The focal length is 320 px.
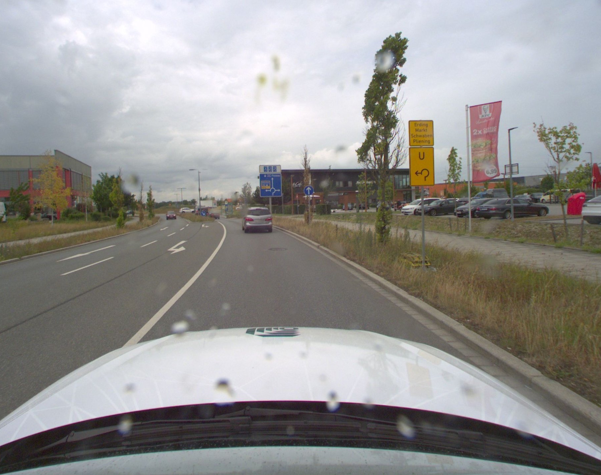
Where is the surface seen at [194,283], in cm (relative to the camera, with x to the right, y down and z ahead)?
(-226, 94, 670)

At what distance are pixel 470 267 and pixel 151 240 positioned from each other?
15330mm

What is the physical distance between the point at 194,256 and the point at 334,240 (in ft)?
16.4

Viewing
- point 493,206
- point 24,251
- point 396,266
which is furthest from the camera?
point 493,206

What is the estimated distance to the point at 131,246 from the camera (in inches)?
556

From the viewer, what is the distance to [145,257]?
33.8 feet

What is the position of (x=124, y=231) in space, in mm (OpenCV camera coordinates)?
(-13746, -424, 23846)

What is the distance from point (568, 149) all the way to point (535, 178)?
161 centimetres

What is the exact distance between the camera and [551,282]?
5759 mm

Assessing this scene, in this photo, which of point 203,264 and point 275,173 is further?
point 275,173

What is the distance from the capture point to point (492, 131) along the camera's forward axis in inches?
676

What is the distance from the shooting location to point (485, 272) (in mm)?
7018

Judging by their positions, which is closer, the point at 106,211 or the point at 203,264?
the point at 203,264

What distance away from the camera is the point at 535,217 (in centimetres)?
2279

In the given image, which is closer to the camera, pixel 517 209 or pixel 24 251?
pixel 24 251

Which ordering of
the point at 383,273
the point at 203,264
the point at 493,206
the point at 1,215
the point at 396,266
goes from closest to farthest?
the point at 383,273 → the point at 396,266 → the point at 203,264 → the point at 493,206 → the point at 1,215

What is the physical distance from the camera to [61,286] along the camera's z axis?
6.46 metres

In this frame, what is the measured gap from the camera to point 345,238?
10632 millimetres

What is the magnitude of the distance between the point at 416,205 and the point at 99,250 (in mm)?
28877

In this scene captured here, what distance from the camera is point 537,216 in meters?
23.7

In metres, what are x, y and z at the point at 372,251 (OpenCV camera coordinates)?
(1.86, 0.33, 8.84)

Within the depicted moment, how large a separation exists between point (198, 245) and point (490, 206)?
67.1 feet

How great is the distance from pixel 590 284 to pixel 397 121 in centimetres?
551
